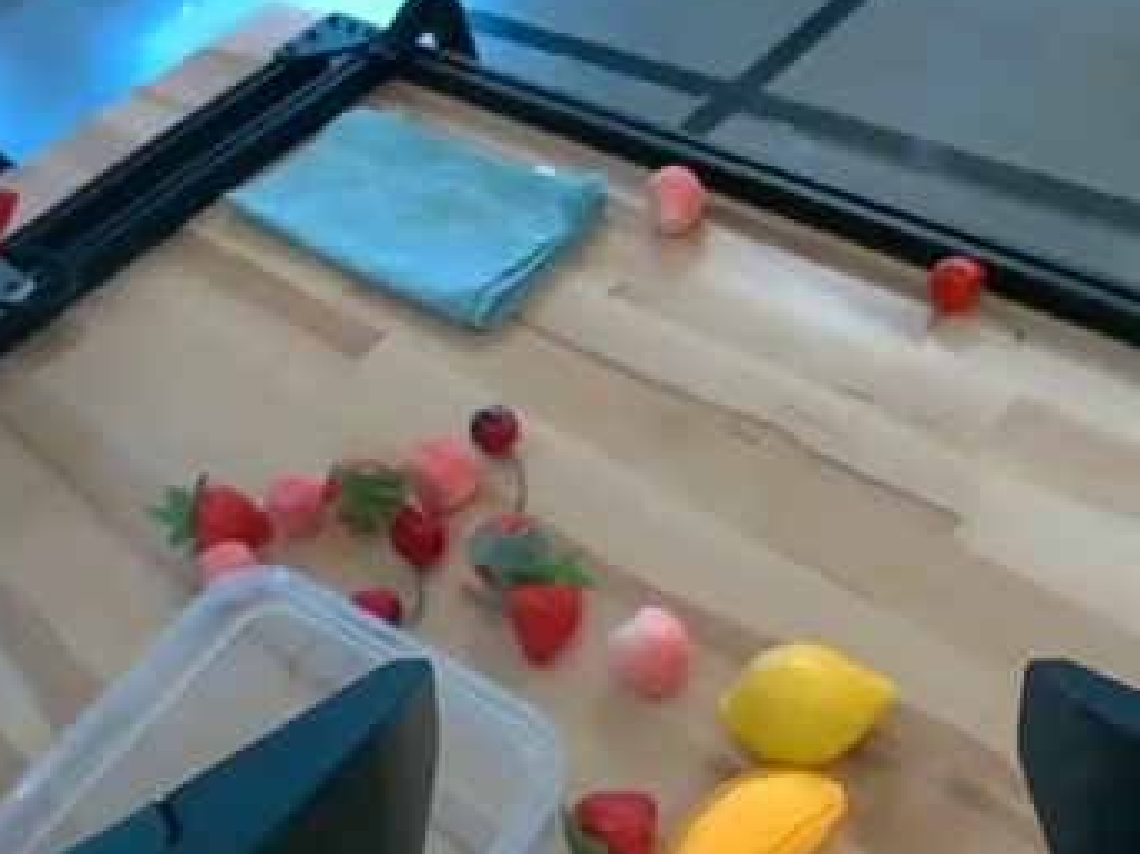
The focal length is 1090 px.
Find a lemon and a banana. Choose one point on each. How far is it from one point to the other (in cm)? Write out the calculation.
Lemon: at (805, 702), depth ≈ 38.2 cm
Banana: at (762, 822), depth ≈ 36.6 cm
Offset across the image ≈ 4.1 cm
Depth offset = 38.2 − 36.6 = 1.6 cm
Straight-line distance = √(offset across the image² + depth offset²) = √(4.1² + 1.6²) = 4.4 cm
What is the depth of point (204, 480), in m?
0.512
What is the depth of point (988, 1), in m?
2.338
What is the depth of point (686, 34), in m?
2.450
